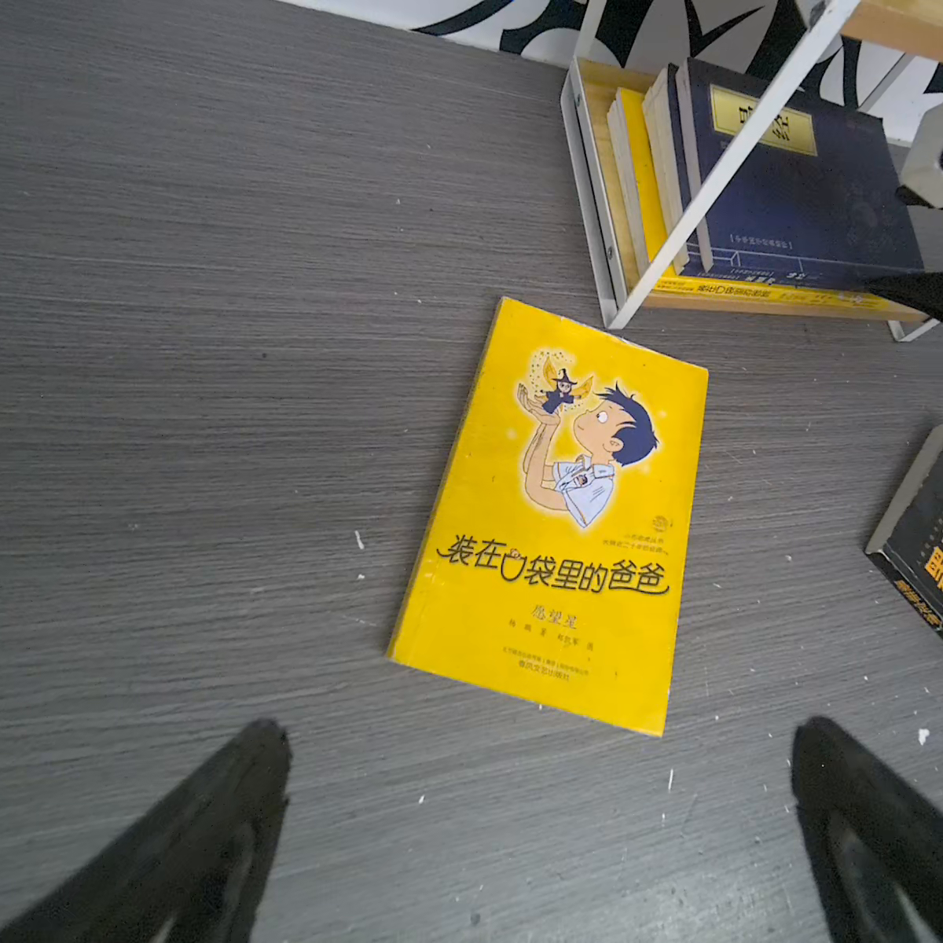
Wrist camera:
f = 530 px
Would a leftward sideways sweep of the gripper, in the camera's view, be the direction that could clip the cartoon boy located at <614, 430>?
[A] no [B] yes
A
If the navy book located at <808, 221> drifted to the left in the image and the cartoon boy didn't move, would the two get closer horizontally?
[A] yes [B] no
A
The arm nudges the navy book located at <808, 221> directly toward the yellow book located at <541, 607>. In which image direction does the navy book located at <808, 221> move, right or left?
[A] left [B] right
A
